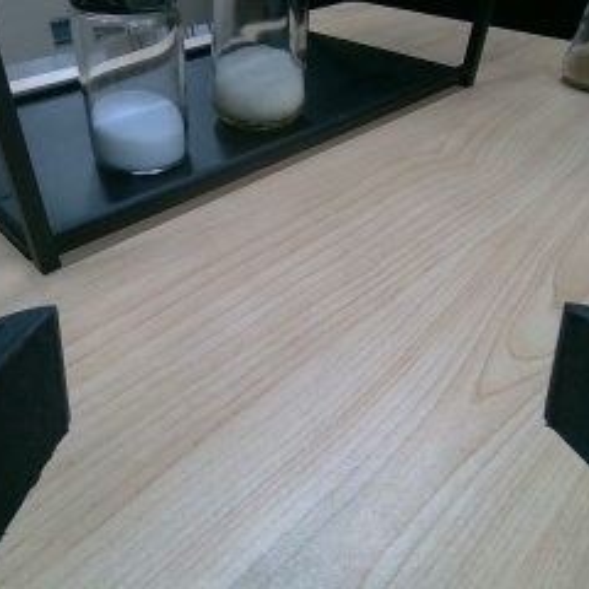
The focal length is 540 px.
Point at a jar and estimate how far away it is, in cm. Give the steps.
Location: (128, 38)
Edge pixels: (82, 88), (183, 83)
Size in pixels = √((183 - 82)² + (88 - 83)²) = 101 px
True size ≈ 5.3 cm
Depth = focal length × true size / size in pixels = 540 × 5.3 / 101 = 28.3 cm
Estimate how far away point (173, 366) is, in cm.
20.4
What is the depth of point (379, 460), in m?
0.172
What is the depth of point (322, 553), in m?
0.149
